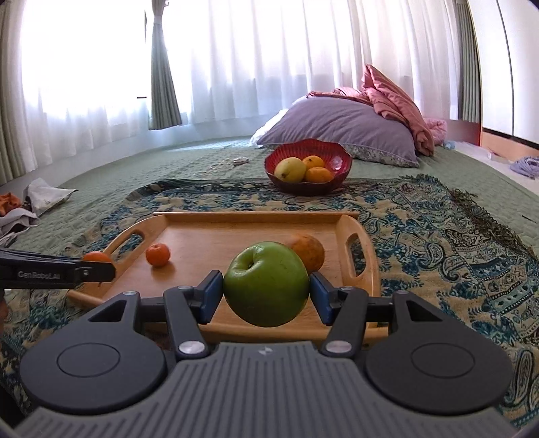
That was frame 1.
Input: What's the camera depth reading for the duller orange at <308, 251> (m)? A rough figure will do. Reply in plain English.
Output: 0.27 m from the camera.
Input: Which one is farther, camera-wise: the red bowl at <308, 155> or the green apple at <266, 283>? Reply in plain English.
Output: The red bowl is farther.
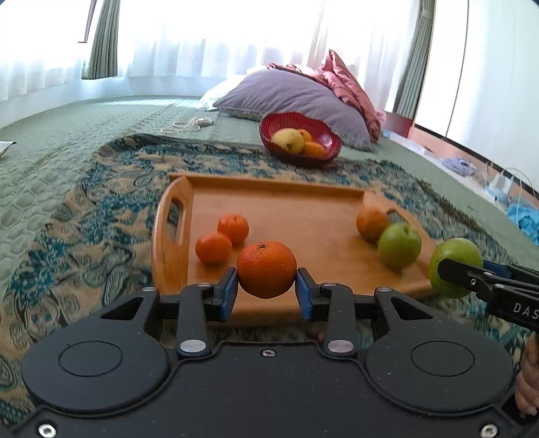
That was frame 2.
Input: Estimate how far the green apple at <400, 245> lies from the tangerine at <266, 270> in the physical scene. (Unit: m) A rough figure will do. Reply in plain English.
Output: That's roughly 0.20 m.
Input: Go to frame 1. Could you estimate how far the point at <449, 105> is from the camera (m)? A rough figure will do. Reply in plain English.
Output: Its depth is about 1.24 m.
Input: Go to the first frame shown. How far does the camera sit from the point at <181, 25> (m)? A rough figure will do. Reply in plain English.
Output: That's 1.39 m.
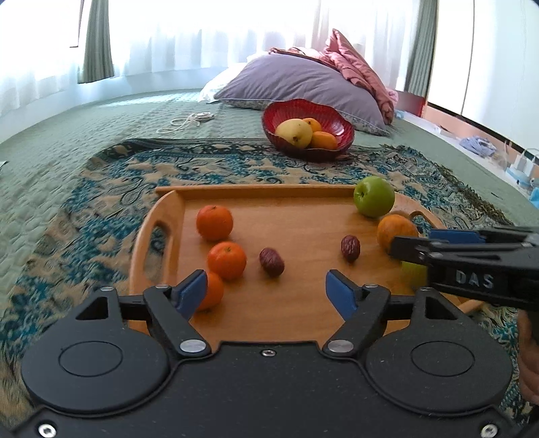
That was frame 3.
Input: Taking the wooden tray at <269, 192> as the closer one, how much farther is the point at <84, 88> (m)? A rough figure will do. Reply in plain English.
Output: Just about 0.83 m.
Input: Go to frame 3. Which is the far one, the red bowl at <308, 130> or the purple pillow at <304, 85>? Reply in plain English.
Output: The purple pillow, it's more distant.
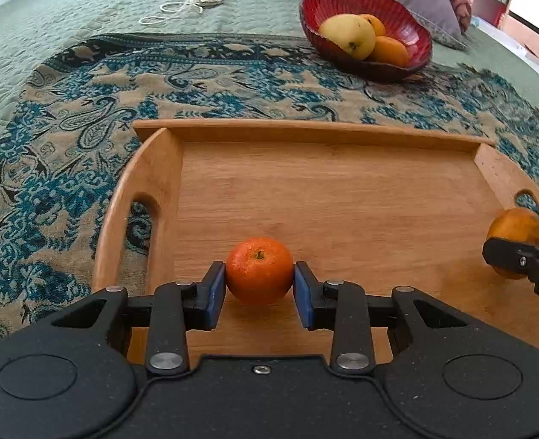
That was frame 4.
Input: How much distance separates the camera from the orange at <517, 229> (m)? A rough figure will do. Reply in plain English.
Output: It's about 0.17 m away.
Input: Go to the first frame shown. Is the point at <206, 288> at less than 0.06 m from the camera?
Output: No
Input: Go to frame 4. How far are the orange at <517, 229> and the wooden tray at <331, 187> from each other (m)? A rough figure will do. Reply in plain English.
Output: About 0.15 m.
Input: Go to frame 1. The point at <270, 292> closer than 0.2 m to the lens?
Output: Yes
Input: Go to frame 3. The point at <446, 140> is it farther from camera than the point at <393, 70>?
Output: No
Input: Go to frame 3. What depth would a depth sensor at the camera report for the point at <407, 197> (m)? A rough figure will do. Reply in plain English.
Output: The depth is 0.34 m.
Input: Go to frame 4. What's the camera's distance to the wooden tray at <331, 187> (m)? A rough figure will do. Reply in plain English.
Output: Estimated at 0.24 m.
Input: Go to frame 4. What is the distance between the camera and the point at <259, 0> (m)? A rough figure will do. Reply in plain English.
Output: Depth: 0.62 m.
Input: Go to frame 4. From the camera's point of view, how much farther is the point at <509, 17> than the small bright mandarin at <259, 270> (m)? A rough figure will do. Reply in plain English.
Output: 0.88 m.
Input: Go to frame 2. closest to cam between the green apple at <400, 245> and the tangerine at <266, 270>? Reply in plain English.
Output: The tangerine is nearer.
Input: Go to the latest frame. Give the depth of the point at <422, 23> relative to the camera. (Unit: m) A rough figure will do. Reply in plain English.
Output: I'd estimate 0.61 m.
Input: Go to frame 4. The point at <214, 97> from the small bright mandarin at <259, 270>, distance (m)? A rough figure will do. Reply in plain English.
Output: The distance is about 0.22 m.
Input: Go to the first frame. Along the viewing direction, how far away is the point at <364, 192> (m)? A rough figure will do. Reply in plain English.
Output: Looks like 0.54 m.
